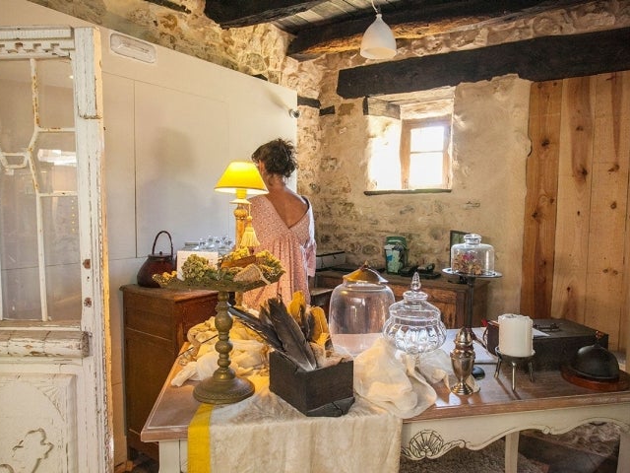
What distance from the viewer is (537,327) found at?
1966 mm

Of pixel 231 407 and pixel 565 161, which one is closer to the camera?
pixel 231 407

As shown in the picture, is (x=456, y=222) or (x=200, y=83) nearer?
(x=200, y=83)

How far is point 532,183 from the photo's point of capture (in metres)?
3.68

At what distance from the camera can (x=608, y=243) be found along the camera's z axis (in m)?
3.38

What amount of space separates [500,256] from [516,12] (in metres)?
1.97

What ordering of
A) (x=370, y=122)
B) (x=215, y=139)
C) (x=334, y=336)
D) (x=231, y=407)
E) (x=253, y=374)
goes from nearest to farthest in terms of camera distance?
1. (x=231, y=407)
2. (x=253, y=374)
3. (x=334, y=336)
4. (x=215, y=139)
5. (x=370, y=122)

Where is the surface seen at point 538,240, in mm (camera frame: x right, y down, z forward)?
(1913, 38, 3670)

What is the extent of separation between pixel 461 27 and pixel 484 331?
2.76m

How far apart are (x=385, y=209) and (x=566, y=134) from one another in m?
1.78

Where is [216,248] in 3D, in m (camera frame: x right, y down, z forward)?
(-0.71, 0.09, 3.13)

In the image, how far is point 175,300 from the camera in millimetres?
2633

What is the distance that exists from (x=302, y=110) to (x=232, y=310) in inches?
144

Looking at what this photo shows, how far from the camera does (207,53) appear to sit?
3833 millimetres

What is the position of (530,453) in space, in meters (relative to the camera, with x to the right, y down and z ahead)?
(1.39, 1.40, 2.78)

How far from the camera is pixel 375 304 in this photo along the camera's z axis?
2.21 metres

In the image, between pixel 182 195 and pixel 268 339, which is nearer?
pixel 268 339

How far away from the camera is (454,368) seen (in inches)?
63.7

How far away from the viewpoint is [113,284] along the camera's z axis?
2.93 meters

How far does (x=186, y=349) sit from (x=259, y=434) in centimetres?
76

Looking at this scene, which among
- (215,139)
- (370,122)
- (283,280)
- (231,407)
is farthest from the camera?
(370,122)

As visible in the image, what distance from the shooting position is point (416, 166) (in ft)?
15.2

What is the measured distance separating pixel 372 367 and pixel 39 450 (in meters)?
1.49
